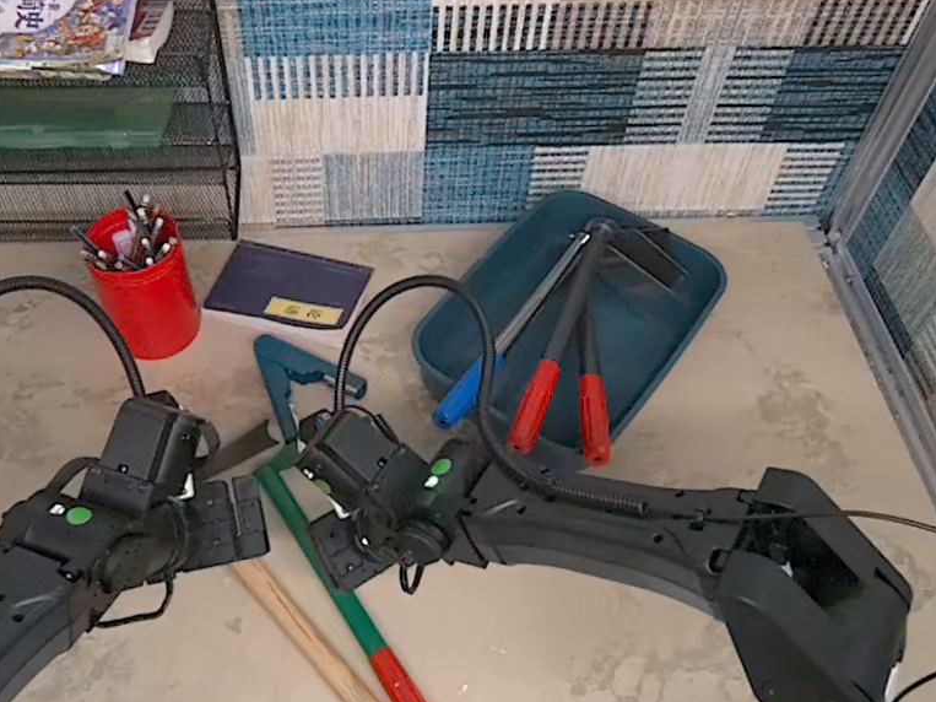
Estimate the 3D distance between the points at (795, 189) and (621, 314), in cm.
32.5
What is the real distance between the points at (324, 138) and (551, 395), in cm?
44.1
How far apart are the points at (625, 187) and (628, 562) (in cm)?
78.5
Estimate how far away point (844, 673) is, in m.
0.494
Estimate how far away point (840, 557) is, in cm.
50.7
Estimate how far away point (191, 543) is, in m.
0.720
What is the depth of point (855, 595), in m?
0.521
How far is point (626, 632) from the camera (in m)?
0.895
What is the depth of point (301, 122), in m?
1.145
